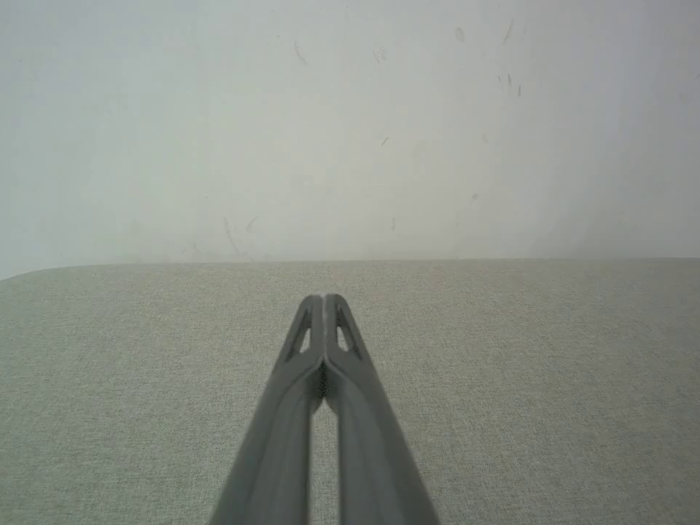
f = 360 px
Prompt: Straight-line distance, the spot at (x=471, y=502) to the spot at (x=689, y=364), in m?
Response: ~0.252 meters

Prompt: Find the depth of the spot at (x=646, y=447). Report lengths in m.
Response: ~0.233 meters

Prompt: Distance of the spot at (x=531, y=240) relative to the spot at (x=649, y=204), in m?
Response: ~0.205 meters

